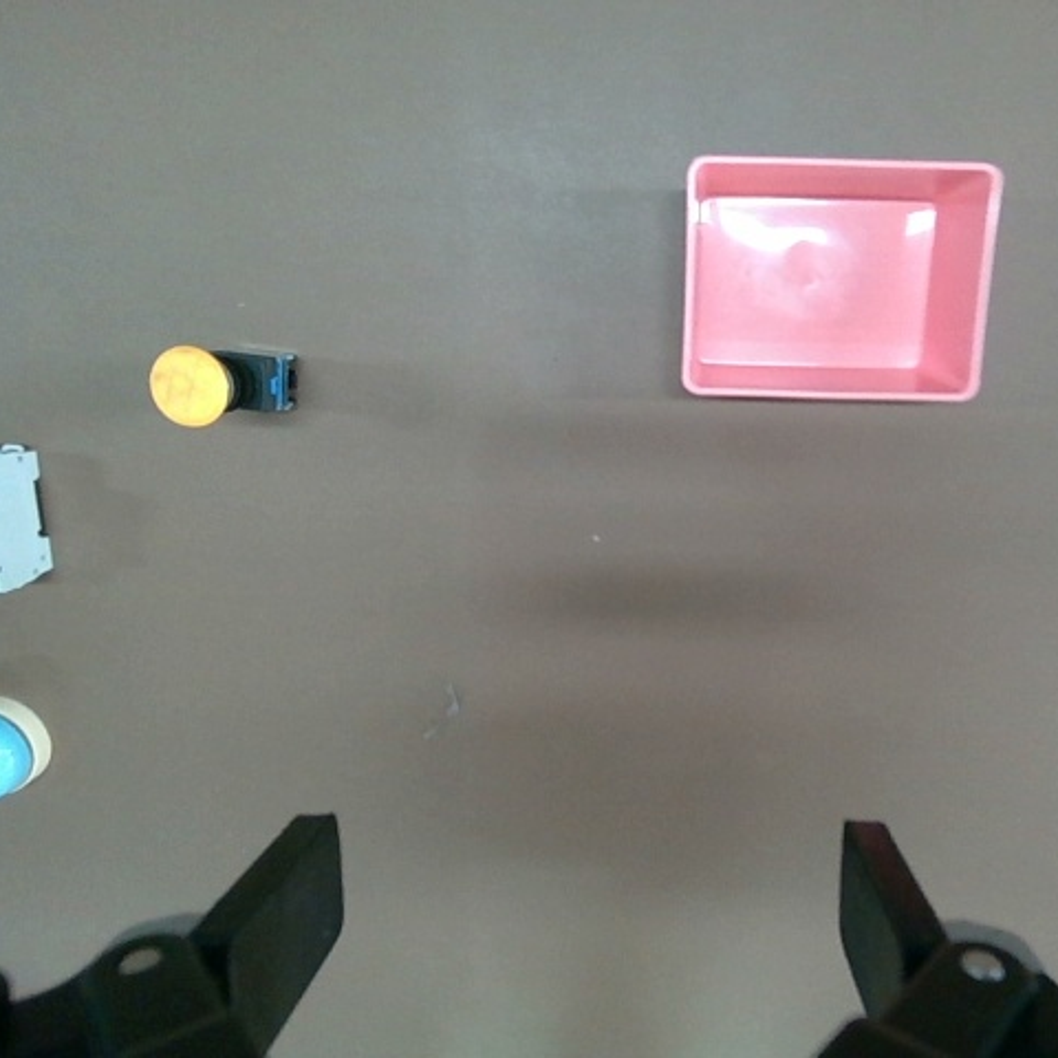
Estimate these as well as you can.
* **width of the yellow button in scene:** 4 centimetres
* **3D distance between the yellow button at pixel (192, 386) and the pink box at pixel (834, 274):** 33 centimetres
